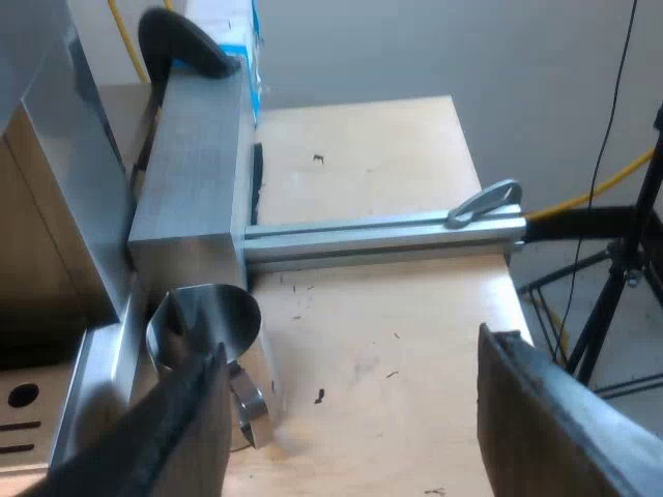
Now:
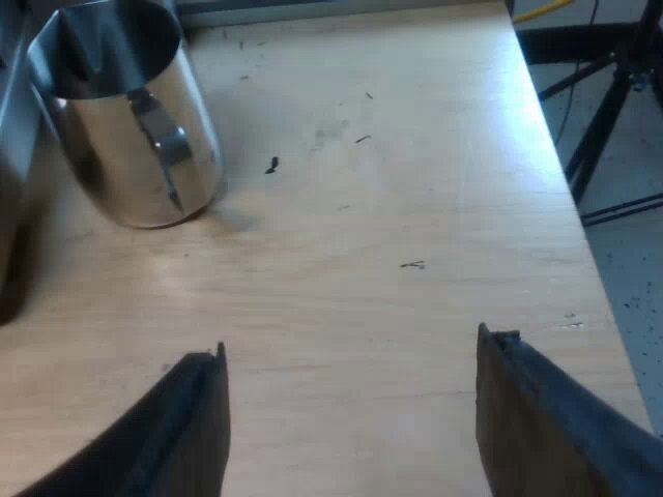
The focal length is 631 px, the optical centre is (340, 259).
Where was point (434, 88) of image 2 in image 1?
[448, 329]
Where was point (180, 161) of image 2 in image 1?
[259, 416]
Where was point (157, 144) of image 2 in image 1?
[243, 405]
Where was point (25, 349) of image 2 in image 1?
out of view
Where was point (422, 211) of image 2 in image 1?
[441, 441]
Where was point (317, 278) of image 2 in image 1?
out of view
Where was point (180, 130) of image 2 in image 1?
[259, 392]
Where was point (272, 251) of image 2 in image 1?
[320, 475]
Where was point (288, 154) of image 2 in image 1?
[332, 386]
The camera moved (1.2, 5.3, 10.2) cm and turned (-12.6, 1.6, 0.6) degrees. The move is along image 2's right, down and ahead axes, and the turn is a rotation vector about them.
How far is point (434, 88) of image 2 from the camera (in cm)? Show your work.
Match in image 1: (448, 329)
Lens distortion: small
With the camera's turn undone = (448, 329) rotated by (12.6, -1.6, -0.6) degrees = (430, 189)
Shift in y = 189 - 88 = 101 px
Pixels from centre = 189 - 259 = -70 px
Depth = (focal length * move down - pixels from centre * move ahead) / shift = (631 * 5.3 - (-70) * 10.2) / 101 = (3344.3 - (-714)) / 101 = 4058.3 / 101 = 40.2 cm
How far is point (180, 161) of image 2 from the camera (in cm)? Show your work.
Match in image 1: (259, 416)
Lens distortion: small
With the camera's turn undone = (259, 416) rotated by (12.6, -1.6, -0.6) degrees = (245, 275)
Shift in y = 275 - 161 = 114 px
Pixels from centre = 275 - 259 = 16 px
Depth = (focal length * move down - pixels from centre * move ahead) / shift = (631 * 5.3 - 16 * 10.2) / 114 = (3344.3 - 163.2) / 114 = 3181.1 / 114 = 27.9 cm
